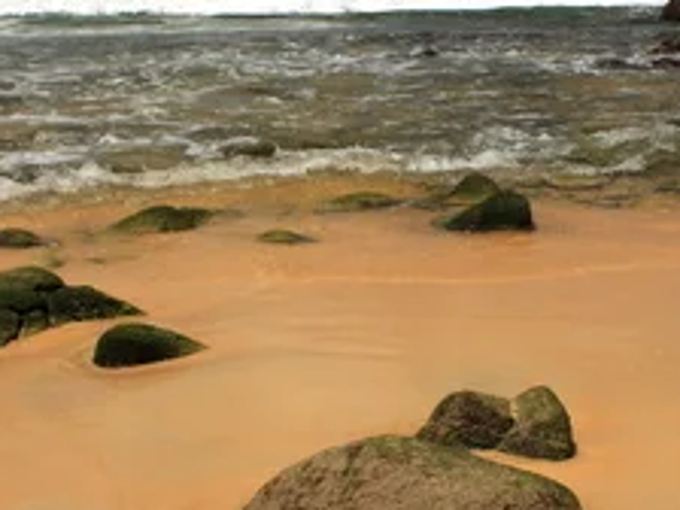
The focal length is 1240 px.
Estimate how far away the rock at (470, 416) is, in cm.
458.6
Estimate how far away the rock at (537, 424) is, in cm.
452.7
